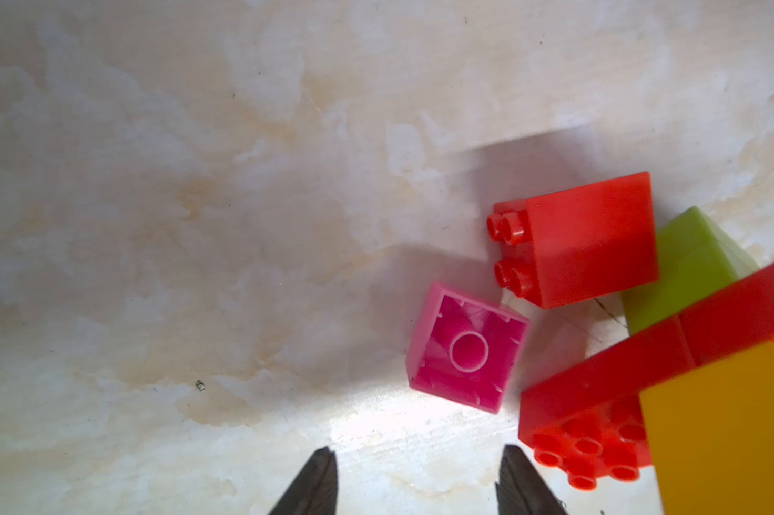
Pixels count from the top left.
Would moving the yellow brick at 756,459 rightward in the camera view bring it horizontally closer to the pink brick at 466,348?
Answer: No.
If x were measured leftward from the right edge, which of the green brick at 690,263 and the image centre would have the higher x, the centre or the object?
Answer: The centre.
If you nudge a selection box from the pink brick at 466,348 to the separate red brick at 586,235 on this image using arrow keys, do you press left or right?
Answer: Right.
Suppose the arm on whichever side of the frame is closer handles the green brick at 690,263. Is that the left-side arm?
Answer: No.
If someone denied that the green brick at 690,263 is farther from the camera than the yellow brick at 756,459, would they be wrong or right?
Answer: Wrong.
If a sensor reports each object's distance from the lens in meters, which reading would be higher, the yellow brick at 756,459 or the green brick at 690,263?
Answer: The green brick.
